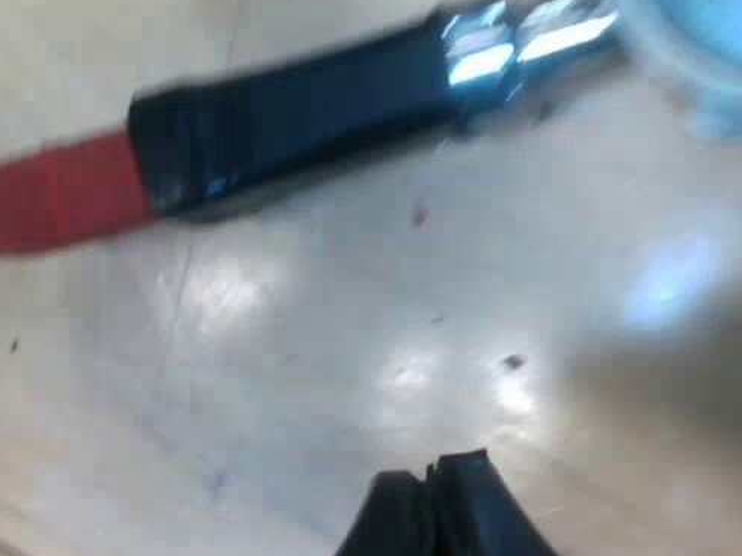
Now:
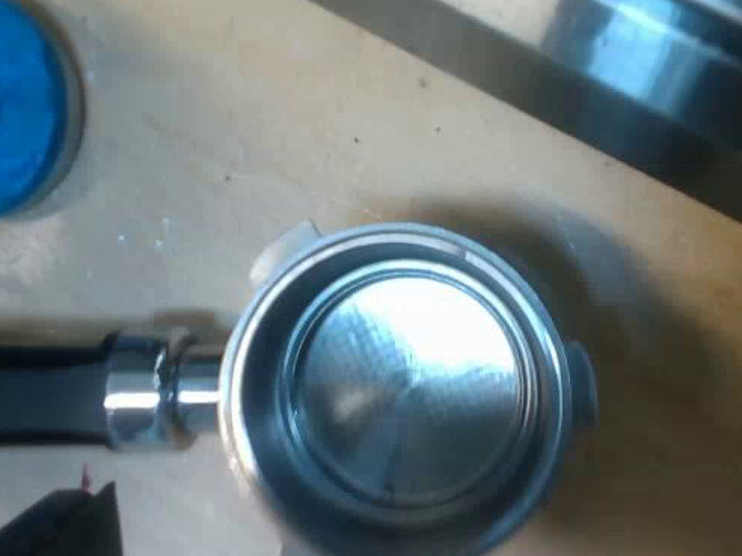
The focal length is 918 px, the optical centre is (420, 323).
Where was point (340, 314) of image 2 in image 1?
out of view
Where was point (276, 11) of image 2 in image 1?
out of view
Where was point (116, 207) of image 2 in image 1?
out of view
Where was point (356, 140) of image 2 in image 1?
out of view
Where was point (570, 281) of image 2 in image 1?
out of view
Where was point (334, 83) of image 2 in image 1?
out of view
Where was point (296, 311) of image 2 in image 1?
out of view
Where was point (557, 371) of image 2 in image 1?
out of view
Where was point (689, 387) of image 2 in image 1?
out of view
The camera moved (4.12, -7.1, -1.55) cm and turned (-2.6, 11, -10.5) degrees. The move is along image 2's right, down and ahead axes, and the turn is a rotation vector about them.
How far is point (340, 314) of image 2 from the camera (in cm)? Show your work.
In image 1: out of view, so can't triangulate
Depth: about 16.9 cm
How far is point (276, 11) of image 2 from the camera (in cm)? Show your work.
In image 1: out of view, so can't triangulate
Depth: about 19.4 cm
